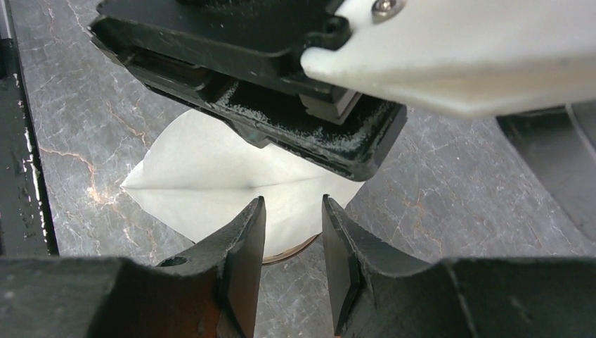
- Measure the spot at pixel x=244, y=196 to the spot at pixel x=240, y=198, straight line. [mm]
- Estimated: 3 millimetres.
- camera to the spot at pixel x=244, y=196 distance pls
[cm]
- Maybe 19.4 centimetres.
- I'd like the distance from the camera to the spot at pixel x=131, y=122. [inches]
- Its depth is about 14.1 inches.
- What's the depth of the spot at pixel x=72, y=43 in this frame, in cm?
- 36.9 centimetres or so.
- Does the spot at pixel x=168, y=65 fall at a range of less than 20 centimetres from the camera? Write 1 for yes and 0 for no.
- 1
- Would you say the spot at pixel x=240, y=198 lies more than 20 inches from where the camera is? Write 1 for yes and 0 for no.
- 0
